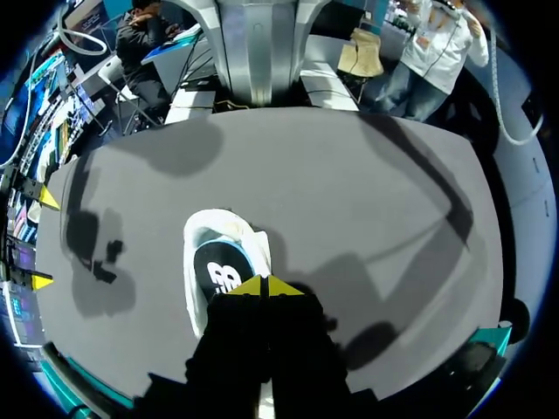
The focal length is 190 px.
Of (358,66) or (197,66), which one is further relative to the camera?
(358,66)

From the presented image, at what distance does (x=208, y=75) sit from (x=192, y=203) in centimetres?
80.1

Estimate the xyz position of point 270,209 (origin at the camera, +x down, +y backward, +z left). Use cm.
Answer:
(0.0, -26.6, 0.5)

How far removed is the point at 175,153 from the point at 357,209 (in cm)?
33.1

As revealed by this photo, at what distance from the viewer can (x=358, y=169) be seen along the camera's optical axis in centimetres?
29.2

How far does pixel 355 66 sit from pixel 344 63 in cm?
10.6

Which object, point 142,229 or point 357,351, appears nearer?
point 357,351

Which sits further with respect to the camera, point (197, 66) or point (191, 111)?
point (197, 66)

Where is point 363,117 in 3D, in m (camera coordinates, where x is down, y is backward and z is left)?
(-0.205, -0.341, -0.201)

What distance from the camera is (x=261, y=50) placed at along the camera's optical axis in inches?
16.17

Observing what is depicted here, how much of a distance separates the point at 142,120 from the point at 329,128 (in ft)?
6.019

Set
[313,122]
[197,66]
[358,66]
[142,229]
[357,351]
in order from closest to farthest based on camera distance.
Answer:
[357,351], [142,229], [313,122], [197,66], [358,66]

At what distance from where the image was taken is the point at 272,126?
32.1cm

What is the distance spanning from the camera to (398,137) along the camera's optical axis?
1.074ft

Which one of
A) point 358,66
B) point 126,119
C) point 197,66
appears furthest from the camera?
point 126,119

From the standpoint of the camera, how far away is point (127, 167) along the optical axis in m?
0.290

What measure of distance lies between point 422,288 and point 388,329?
0.313 ft

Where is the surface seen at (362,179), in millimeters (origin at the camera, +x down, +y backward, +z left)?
(-50, -286, -152)

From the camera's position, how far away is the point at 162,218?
257 mm

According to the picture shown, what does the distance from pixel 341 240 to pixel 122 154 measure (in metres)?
0.472

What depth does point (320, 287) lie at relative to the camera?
228mm

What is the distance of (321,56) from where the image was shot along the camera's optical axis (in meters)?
0.746

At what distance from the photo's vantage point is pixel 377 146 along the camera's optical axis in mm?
314
